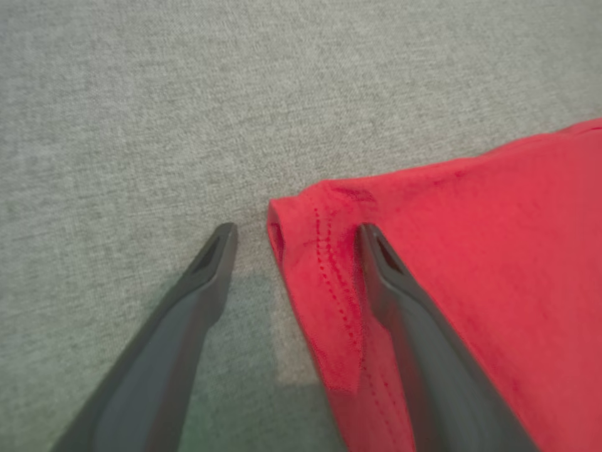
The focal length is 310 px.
Operator: What's the camera depth reading for the point at [65, 408]?
1) 1.4 cm
2) 2.4 cm
3) 7.0 cm
4) 4.1 cm
Robot: 3)
Operator: Less than 10 cm between the lens and the point at [428, 429]?
1) No
2) Yes
Robot: 2)
Operator: Estimate how far from the lens the point at [268, 274] is.
1) 8.8 cm
2) 14.8 cm
Robot: 1)
